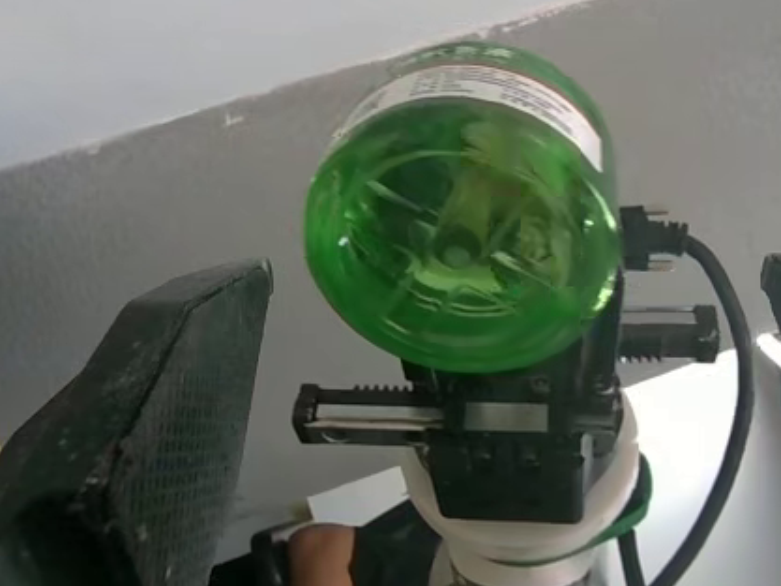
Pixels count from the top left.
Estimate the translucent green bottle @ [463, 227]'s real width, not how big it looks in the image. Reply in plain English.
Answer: 5.1 centimetres or so.
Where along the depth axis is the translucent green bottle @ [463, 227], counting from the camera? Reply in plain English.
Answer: Looks like 12.2 centimetres.
